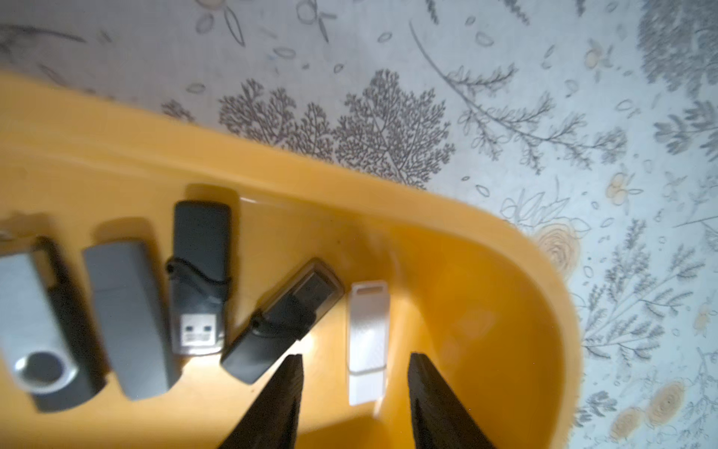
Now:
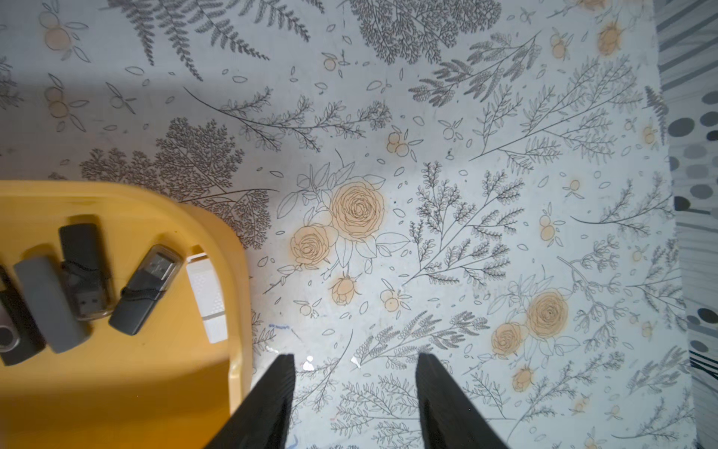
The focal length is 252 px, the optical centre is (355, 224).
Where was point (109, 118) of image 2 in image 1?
[287, 35]
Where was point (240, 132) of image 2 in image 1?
[459, 118]
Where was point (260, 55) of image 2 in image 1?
[520, 13]
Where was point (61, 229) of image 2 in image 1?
[178, 205]
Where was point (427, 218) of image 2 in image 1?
[611, 284]
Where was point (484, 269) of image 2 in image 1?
[636, 350]
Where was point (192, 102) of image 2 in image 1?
[413, 52]
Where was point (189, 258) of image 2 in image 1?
[355, 287]
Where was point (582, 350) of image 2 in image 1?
[677, 440]
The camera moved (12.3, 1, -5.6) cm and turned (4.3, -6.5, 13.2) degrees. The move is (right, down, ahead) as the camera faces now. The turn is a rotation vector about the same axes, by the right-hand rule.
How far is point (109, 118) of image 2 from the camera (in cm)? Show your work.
In image 1: (287, 35)
Lens distortion: small, but non-square pixels can throw off triangulation
Estimated depth ≈ 15.2 cm
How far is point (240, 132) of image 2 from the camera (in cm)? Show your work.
In image 1: (459, 118)
Lens distortion: small
With the camera's turn undone = (459, 118) rotated by (-4.3, 6.5, -13.2) degrees = (464, 111)
Shift in x = 464 - 240 = 224 px
Pixels from centre = 464 - 355 = 109 px
Depth = (focal length · move right - pixels from centre · move ahead) / shift = (252 · 12.3 - 109 · (-5.6)) / 224 = (3099.6 - (-610.4)) / 224 = 3710 / 224 = 16.6 cm
